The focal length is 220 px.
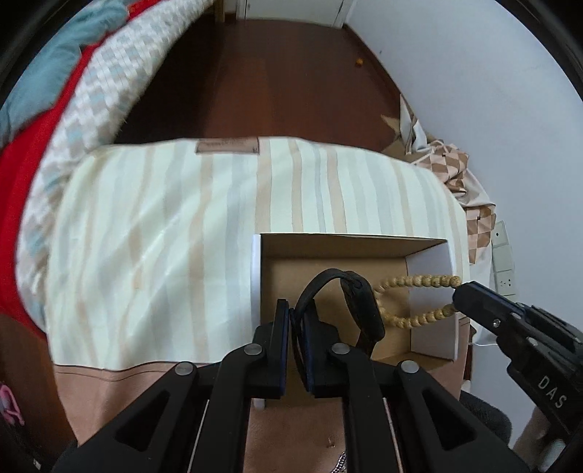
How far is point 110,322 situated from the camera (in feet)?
0.53

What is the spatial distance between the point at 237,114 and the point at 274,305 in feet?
2.87

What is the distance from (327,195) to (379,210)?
0.216 ft

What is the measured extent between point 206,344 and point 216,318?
0.03m

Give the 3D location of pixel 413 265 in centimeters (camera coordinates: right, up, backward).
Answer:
(12.5, -1.9, -20.7)

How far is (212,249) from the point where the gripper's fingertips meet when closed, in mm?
103

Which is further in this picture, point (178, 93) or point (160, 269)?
point (178, 93)

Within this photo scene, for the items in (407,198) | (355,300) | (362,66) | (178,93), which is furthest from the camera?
(362,66)

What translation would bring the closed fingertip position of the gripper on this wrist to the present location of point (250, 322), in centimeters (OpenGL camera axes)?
(-3.9, -3.4, -6.3)

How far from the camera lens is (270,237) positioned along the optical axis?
158 mm

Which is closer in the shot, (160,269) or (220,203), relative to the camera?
(160,269)

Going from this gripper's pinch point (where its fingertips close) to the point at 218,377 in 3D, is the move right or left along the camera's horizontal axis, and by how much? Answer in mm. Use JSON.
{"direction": "left", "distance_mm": 24}

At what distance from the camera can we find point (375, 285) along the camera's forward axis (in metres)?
0.21

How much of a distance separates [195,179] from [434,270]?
0.831ft

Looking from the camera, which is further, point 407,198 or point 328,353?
point 407,198

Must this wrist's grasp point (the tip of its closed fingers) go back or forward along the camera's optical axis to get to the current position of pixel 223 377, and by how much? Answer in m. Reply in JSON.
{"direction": "back", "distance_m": 0.070}

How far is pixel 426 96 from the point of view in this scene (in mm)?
765

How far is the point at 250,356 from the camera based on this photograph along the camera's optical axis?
0.07 m

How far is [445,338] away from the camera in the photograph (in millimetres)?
159

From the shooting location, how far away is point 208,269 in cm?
19.2

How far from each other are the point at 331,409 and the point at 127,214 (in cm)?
29.9

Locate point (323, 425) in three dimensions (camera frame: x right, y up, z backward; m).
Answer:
(0.032, -0.189, -0.179)

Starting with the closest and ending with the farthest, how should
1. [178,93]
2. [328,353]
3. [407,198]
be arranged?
[328,353] < [407,198] < [178,93]

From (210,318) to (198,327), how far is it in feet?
0.05

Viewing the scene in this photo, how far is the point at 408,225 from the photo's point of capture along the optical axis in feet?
0.83

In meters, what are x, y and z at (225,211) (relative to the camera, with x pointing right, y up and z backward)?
(-0.065, 0.034, -0.206)

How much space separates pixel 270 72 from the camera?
2.947 feet
